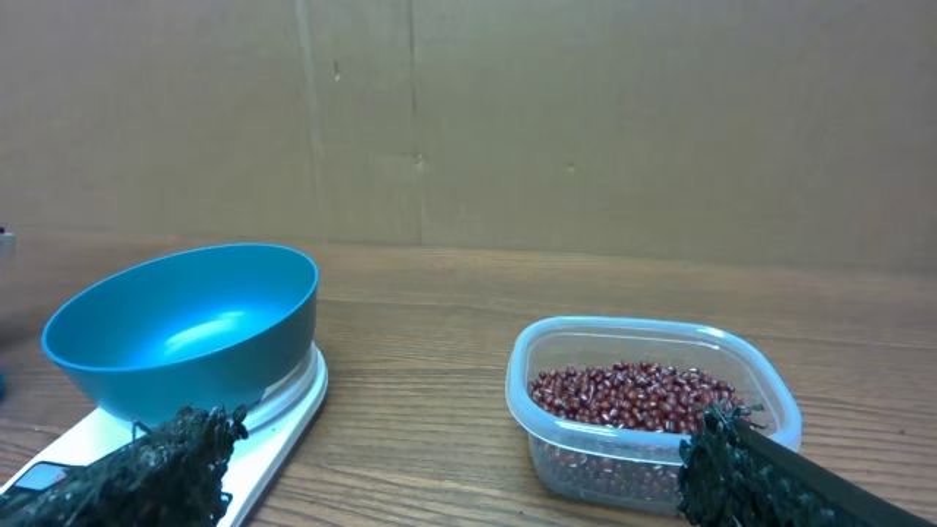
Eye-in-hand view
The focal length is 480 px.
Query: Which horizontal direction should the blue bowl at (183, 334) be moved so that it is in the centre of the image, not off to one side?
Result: right
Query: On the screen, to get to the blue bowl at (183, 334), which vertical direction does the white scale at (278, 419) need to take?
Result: up
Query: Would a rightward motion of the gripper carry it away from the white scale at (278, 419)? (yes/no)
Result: yes
